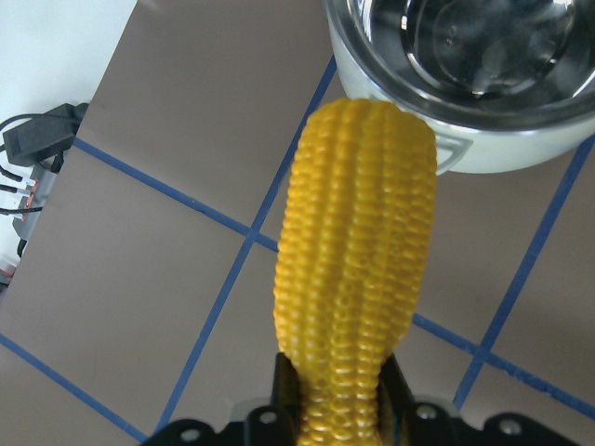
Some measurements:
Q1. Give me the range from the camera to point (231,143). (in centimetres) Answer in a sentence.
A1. The depth of point (231,143) is 44.2 cm.

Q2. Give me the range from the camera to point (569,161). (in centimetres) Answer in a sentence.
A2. The depth of point (569,161) is 37.3 cm.

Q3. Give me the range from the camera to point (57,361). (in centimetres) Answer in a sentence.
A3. The depth of point (57,361) is 47.1 cm.

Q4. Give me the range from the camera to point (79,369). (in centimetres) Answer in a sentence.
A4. The depth of point (79,369) is 46.5 cm.

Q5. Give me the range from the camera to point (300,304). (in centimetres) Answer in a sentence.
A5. The depth of point (300,304) is 13.8 cm.

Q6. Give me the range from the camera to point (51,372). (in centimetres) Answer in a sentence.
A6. The depth of point (51,372) is 47.2 cm.

